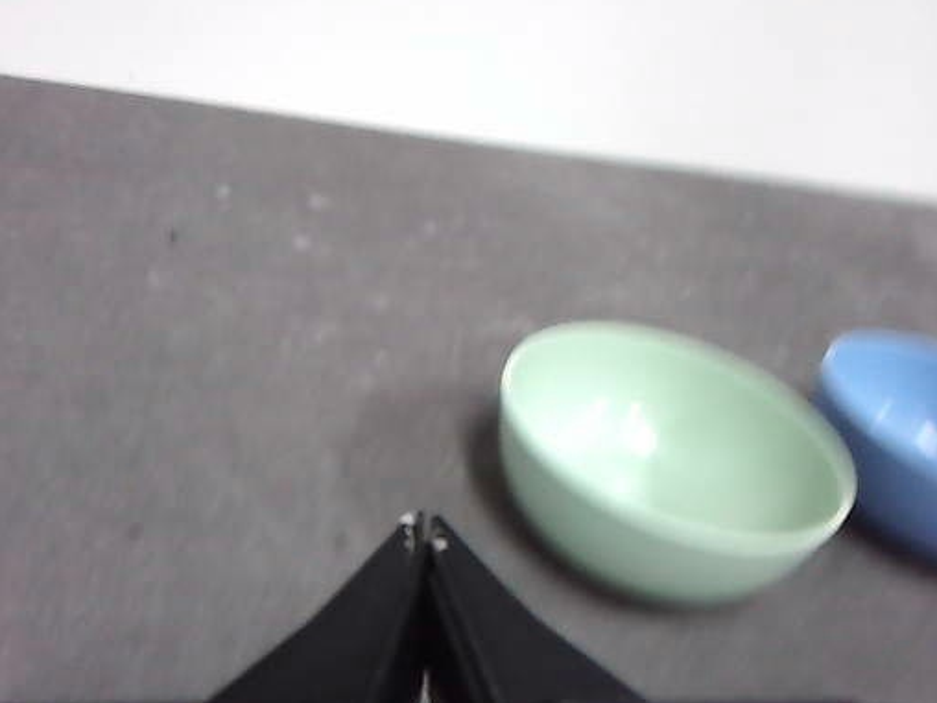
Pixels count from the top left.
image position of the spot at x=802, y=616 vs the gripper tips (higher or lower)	lower
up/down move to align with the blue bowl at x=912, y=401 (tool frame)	down 9.5 cm
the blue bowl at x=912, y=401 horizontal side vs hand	right
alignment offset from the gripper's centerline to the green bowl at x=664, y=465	right 10.8 cm, then down 9.7 cm
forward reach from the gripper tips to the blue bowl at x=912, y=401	29.4 cm
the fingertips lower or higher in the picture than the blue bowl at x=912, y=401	lower
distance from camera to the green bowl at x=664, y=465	37.4 cm
